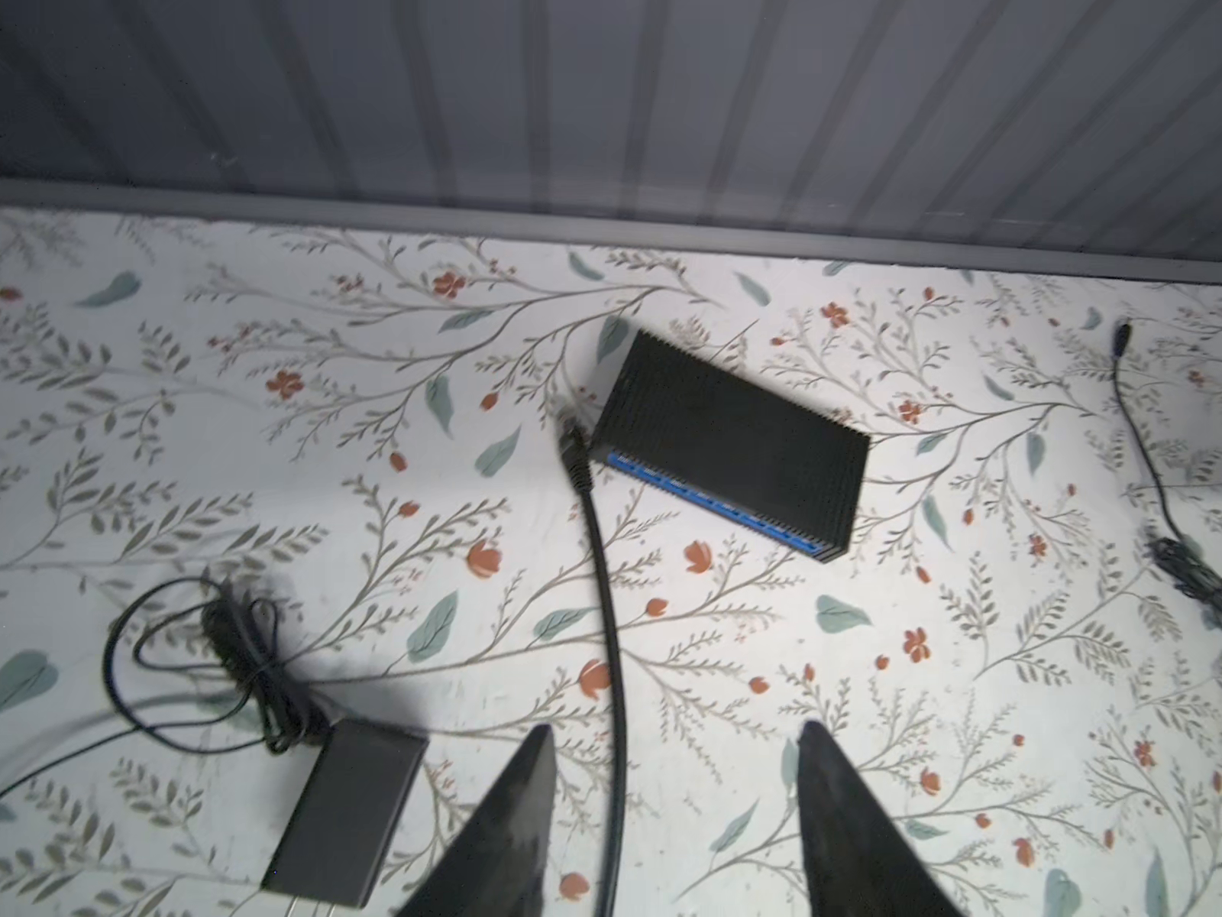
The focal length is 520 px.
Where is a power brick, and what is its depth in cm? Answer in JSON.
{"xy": [347, 811], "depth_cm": 18.7}
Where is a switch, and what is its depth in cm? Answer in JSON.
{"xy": [727, 421], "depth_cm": 26.8}
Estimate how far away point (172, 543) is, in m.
0.22
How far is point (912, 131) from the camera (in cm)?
32.2
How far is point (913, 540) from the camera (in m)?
0.30
